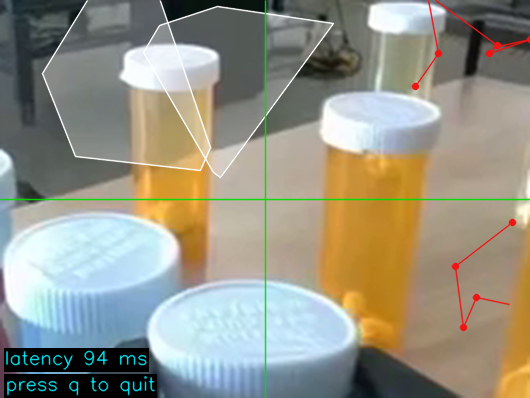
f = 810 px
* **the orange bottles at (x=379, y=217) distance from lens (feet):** 0.6
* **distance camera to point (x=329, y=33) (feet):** 14.1
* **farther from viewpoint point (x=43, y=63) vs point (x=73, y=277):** point (x=43, y=63)
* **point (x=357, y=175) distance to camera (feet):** 0.6
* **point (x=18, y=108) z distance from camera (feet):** 11.5
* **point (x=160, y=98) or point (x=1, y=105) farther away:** point (x=1, y=105)
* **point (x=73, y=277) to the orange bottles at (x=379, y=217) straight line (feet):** 0.3
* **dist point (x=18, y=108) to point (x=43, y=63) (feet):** 2.3
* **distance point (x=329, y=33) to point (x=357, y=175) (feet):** 13.8
